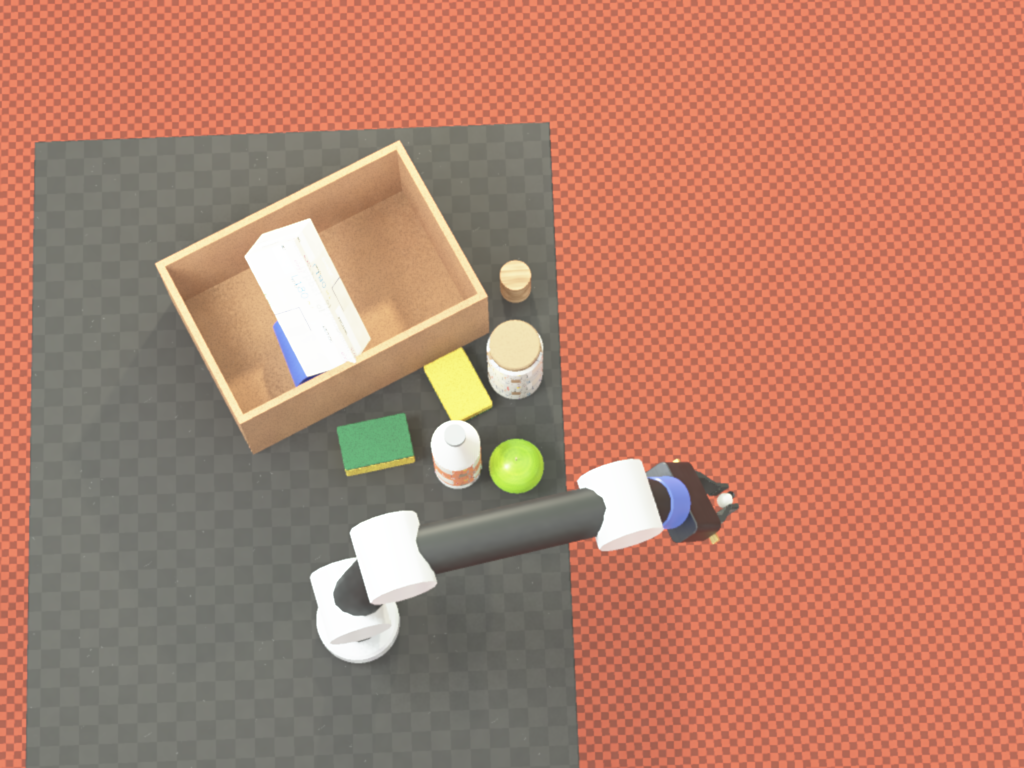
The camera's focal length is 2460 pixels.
How much more depth does the surface at [757, 118] have than the surface at [204, 242]? Give it in meters.
Answer: 1.16 meters.
Let me know whether the cylinder seen at [515, 281] is farther from the camera than 5.8 meters.
Answer: No.
Straight-line distance, the box seen at [308, 297] to the sponge seen at [458, 386]? Give it in meters.
Answer: 0.29 meters.
At what distance from the camera does the sponge seen at [458, 386] appear? Give it in meters.
Answer: 3.50 meters.
From where this photo was taken, how far away is the box seen at [308, 297]? Give it in meters.
Answer: 3.32 meters.
The surface at [212, 257] — depth? Give it in meters.
Answer: 3.46 meters.
How distant is the surface at [757, 118] from the cylinder seen at [515, 281]? Give it in meters.
Answer: 1.20 meters.
